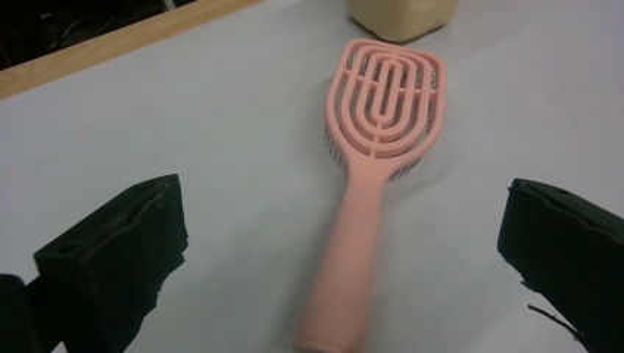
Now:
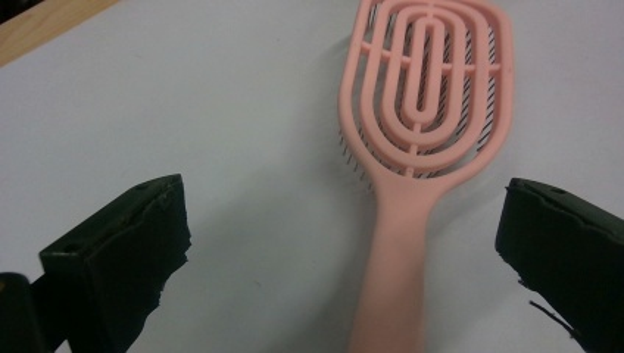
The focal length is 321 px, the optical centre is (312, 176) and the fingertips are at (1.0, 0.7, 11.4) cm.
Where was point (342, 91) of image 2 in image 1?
[327, 101]
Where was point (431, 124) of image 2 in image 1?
[389, 124]
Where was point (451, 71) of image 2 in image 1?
[404, 92]
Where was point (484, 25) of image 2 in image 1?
[429, 66]
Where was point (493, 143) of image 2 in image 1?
[430, 137]
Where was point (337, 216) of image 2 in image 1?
[319, 192]
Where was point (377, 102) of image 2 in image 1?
[352, 108]
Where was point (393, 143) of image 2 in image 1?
[362, 134]
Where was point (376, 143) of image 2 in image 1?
[350, 133]
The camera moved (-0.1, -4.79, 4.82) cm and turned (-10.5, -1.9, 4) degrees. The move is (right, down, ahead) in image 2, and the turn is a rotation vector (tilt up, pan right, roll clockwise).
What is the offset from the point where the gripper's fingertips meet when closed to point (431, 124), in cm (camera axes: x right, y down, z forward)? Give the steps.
In image 1: (389, 124)
Lens distortion: small
Corrected for the turn = (389, 124) rotated by (10.5, 1.9, -4) degrees = (398, 54)
Parallax in y = 54 − 124 = -70 px
Pixels from centre = 54 − 176 = -122 px
Depth = (focal length × move down − pixels from centre × move ahead) / parallax = (321 × (-4.79) − (-122) × 4.82) / (-70) = (-1537.59 − (-588.04)) / (-70) = -949.55 / (-70) = 13.6 cm
Right of the camera = (x − centre x) × depth / focal length = (431 − 312) × 13.6 / 321 = 5.0 cm
Down from the camera = (y − centre y) × depth / focal length = (124 − 176) × 13.6 / 321 = -2.2 cm
From the fingertips = (right, down, depth) − fingertips = (5.0, -2.2, 13.6) − (1.0, 0.7, 11.4) = (4.0, -2.9, 2.2) cm
If I closed now, would that point be between the fingertips? no
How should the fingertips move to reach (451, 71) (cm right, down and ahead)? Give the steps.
In image 1: (404, 92)
Lens distortion: small
Corrected for the turn = (404, 92) rotated by (10.5, 1.9, -4) degrees = (414, 17)
Parallax in y = 17 − 71 = -54 px
Pixels from centre = 17 − 176 = -159 px
Depth = (focal length × move down − pixels from centre × move ahead) / parallax = (321 × (-4.79) − (-159) × 4.82) / (-54) = (-1537.59 − (-766.38)) / (-54) = -771.21 / (-54) = 14.3 cm
Right of the camera = (x − centre x) × depth / focal length = (451 − 312) × 14.3 / 321 = 6.2 cm
Down from the camera = (y − centre y) × depth / focal length = (71 − 176) × 14.3 / 321 = -4.7 cm
From the fingertips = (right, down, depth) − fingertips = (6.2, -4.7, 14.3) − (1.0, 0.7, 11.4) = (5.2, -5.4, 2.9) cm
If I closed now, would that point be between the fingertips? no
